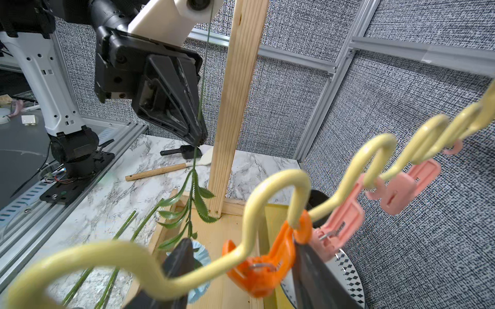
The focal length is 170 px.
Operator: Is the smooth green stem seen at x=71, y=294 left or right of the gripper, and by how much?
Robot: left by 31 centimetres
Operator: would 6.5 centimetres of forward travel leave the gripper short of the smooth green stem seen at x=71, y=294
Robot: yes
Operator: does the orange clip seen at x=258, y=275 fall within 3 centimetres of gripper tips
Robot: yes
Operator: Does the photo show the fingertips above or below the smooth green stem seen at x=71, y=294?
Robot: above
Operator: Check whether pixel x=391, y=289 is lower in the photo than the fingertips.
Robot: yes
